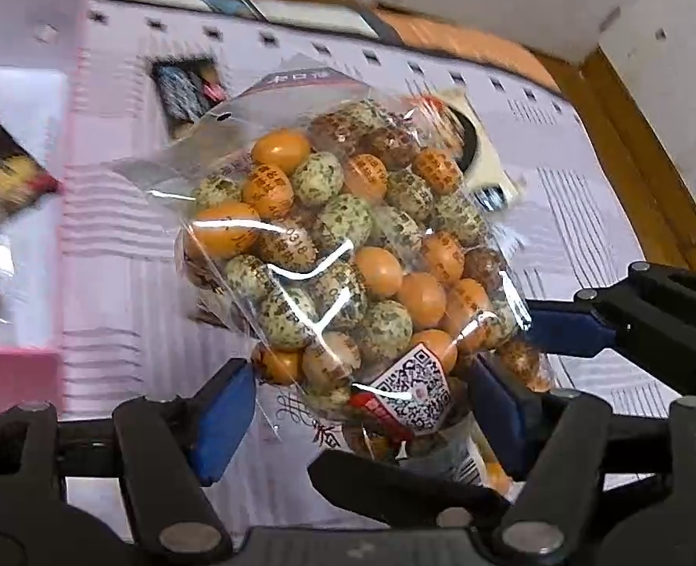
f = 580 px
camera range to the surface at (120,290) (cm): 34
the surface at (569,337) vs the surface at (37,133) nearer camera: surface at (569,337)
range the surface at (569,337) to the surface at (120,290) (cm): 27
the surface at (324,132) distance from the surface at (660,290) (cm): 11
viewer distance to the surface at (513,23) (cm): 157
